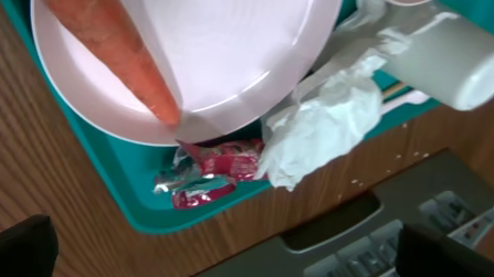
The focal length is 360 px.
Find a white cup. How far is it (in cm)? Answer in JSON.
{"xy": [455, 64], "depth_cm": 26.1}
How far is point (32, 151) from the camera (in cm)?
23.5
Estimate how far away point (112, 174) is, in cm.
25.7
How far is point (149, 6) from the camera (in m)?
0.20
